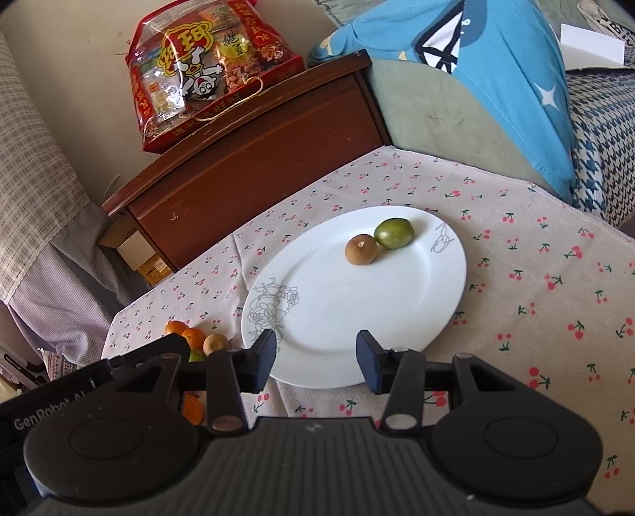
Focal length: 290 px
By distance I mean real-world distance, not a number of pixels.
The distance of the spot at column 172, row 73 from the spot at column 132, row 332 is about 51.9 cm.
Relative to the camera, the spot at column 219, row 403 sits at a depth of 6.4 cm.
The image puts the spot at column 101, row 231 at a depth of 59.7 cm.
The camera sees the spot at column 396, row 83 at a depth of 34.8 cm.
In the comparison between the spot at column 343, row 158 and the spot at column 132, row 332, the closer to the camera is the spot at column 132, row 332.
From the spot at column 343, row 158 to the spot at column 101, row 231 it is 59.8 cm.
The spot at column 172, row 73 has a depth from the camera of 47.5 cm.
